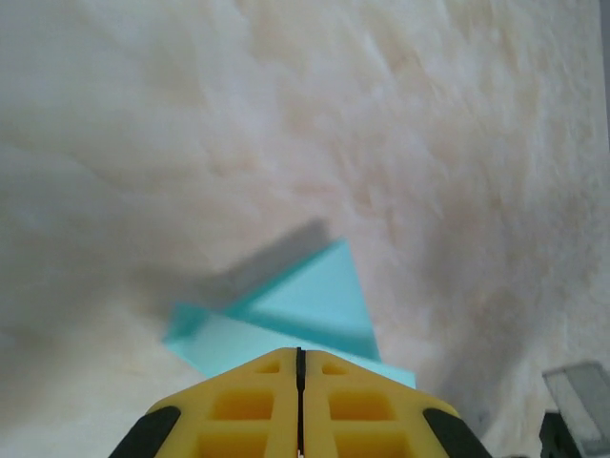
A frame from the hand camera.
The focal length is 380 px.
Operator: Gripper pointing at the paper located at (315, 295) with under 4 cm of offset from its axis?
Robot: Yes.
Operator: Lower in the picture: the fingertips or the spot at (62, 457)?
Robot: The spot at (62, 457).
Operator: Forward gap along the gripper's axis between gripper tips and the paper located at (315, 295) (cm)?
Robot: 6 cm.
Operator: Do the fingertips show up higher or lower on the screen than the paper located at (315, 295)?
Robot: Lower.
